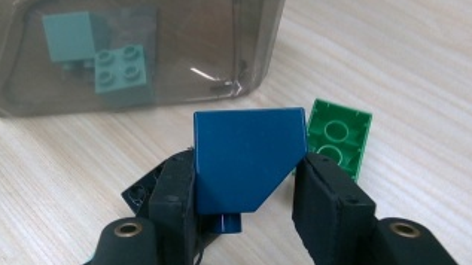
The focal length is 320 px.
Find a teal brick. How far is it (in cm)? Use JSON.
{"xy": [76, 30], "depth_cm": 14.3}
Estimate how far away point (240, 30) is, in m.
0.154
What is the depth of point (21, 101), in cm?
19.7
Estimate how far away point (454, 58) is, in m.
0.218
